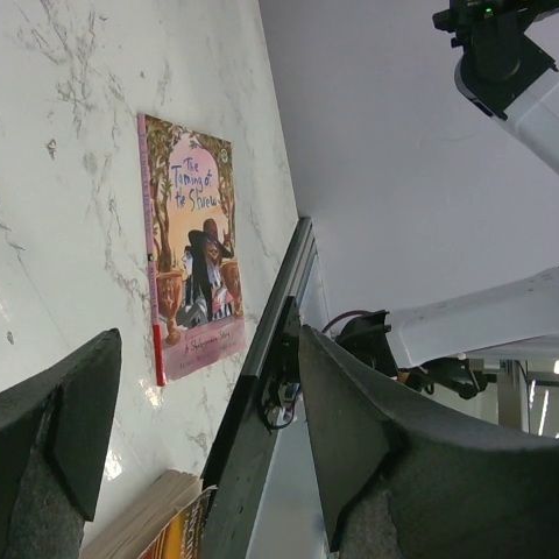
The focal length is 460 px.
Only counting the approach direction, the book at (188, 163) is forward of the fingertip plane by 0.230 metres.
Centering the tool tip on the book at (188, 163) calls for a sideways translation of 0.019 metres left.
